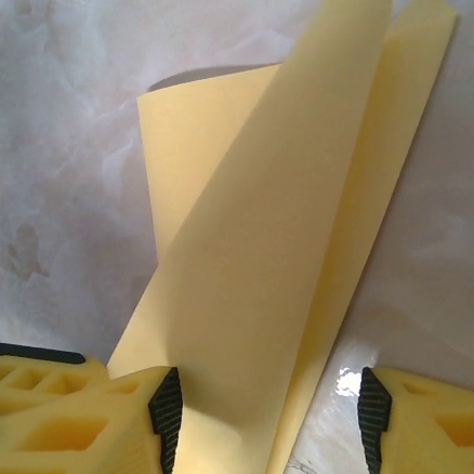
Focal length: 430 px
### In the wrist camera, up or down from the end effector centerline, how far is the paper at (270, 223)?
Up 35 mm

